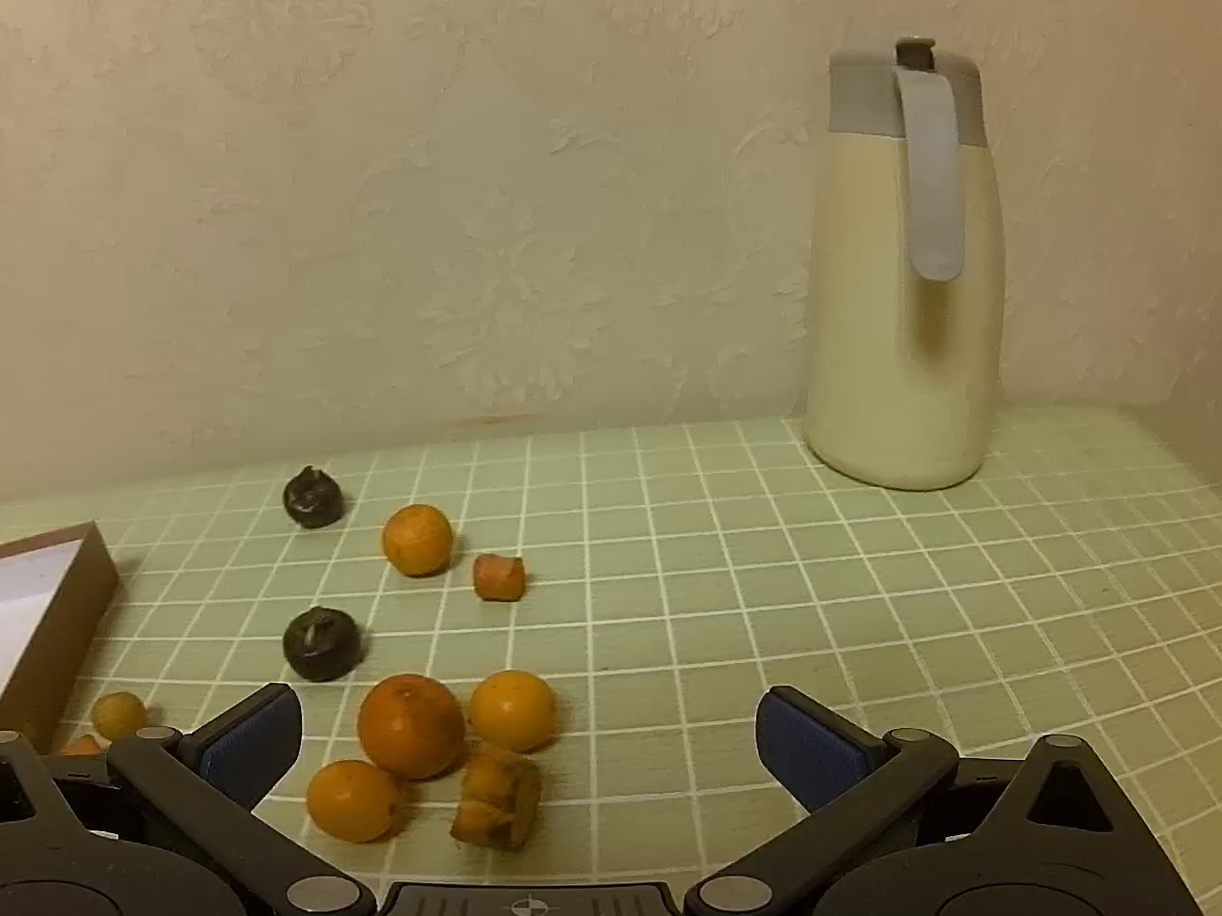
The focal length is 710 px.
(1) Considering only the image's vertical axis, to reach the small orange chunk, which way does the big orange at pixel (411, 726) need to move?
Solution: up
(2) Is the big orange at pixel (411, 726) more than 0.061 metres wide from edge to edge? (yes/no)
Solution: no
